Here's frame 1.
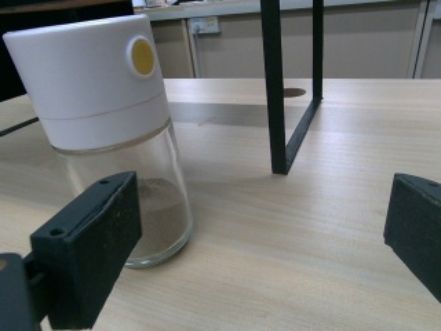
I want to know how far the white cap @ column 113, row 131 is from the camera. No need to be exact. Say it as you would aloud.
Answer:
Seventeen centimetres
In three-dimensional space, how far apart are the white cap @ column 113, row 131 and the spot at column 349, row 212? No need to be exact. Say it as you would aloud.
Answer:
Twenty centimetres
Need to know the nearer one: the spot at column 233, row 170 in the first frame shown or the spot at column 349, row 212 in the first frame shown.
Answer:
The spot at column 349, row 212 in the first frame shown
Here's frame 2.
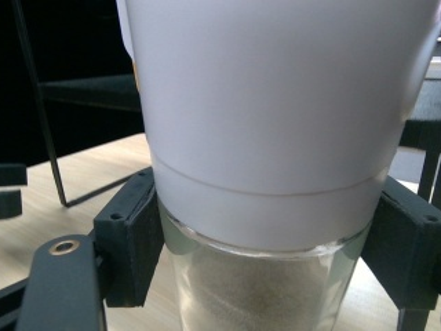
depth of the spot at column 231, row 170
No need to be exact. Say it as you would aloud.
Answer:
Six centimetres
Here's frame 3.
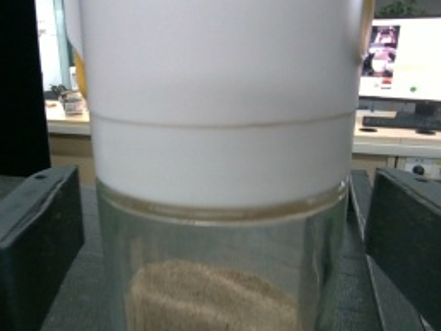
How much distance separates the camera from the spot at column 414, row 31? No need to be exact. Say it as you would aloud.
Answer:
One hundred fifty-two centimetres
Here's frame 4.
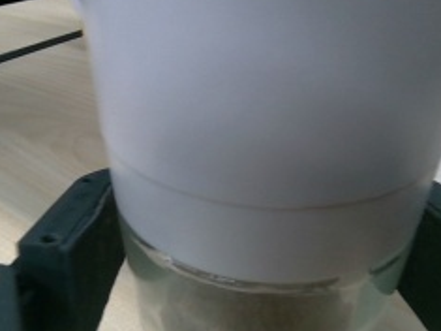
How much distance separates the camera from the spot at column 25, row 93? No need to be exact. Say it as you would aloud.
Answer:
Forty-three centimetres
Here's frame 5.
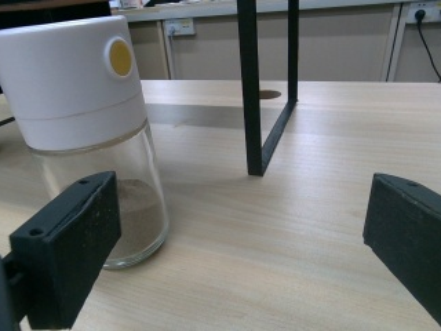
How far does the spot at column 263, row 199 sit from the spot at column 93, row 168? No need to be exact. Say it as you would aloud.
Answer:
Sixteen centimetres
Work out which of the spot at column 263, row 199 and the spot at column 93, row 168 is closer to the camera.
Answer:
The spot at column 93, row 168
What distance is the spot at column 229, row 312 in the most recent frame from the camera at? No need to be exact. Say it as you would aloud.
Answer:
Eighteen centimetres
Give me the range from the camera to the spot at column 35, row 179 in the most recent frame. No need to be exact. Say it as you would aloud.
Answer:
Thirty-five centimetres
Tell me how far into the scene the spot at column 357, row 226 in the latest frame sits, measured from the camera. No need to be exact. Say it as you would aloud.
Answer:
Twenty-five centimetres
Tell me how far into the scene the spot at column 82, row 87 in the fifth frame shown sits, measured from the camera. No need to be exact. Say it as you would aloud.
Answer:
Fifteen centimetres
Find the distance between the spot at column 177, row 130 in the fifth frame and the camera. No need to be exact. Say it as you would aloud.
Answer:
Forty-six centimetres
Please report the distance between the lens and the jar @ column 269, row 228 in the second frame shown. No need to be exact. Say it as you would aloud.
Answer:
Six centimetres
